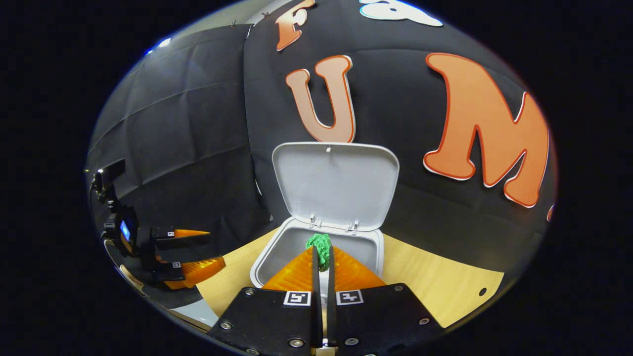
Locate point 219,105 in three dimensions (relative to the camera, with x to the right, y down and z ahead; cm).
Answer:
(-51.6, -46.3, 61.8)

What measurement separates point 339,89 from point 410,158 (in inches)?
11.41

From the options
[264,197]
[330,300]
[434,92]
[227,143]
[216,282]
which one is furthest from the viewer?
[264,197]

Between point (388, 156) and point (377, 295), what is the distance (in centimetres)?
21.9

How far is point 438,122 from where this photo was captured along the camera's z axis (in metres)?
0.259

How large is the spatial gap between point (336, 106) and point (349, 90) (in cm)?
7.5

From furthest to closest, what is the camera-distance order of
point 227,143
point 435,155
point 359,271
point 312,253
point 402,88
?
1. point 227,143
2. point 435,155
3. point 402,88
4. point 312,253
5. point 359,271

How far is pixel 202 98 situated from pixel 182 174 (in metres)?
0.515

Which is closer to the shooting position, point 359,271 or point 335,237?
point 359,271

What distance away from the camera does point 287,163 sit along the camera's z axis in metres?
0.302

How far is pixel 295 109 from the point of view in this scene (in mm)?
550

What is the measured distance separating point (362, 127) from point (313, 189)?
248 millimetres

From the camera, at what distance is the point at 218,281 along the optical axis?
0.434 metres

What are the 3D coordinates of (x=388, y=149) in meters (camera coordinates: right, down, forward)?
(0.194, -0.106, 0.394)

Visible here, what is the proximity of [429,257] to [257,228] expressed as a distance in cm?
103.0

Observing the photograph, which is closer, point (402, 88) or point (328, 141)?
point (402, 88)

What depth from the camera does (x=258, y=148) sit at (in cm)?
79.3

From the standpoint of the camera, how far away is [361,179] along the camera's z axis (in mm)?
278

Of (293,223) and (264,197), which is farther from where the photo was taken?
(264,197)

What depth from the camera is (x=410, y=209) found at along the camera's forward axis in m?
0.446

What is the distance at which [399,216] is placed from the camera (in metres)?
0.478

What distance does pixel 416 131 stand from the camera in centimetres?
31.1

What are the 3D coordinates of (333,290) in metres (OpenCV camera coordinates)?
(0.009, 0.071, 0.072)
